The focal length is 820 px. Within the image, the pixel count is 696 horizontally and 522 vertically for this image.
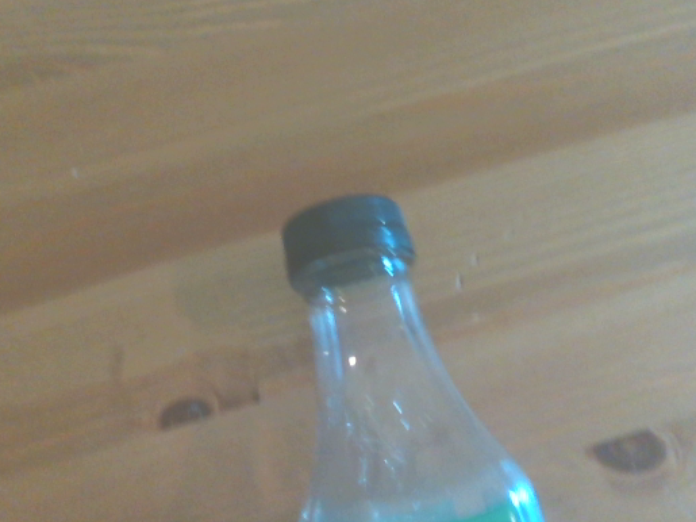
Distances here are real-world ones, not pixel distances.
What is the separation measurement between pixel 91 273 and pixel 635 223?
0.21 metres

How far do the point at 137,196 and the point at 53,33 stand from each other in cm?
8.1

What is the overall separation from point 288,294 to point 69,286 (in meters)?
0.08

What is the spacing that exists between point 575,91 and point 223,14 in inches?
5.78

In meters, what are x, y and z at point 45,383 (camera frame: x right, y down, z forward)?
(-0.108, 0.044, 0.293)

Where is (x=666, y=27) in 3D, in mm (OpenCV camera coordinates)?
(132, -97, 343)

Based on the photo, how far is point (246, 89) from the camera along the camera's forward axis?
33.0cm

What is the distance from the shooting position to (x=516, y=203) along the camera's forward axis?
31.8 cm

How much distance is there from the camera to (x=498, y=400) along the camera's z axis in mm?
295

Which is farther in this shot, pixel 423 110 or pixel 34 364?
pixel 423 110

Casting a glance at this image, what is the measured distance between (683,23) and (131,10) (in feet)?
0.75

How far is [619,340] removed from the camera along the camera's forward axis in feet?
0.99

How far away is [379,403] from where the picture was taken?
24.0cm

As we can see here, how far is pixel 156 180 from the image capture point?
317mm

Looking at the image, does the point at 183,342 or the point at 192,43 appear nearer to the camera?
the point at 183,342

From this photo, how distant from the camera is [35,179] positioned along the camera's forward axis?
1.036 feet

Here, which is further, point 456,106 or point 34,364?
point 456,106

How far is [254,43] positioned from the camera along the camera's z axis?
336 mm

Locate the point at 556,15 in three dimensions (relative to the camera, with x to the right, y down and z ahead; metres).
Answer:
(0.086, -0.102, 0.343)

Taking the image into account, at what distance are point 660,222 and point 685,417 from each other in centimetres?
7.4

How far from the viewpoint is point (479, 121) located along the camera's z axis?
32.8cm
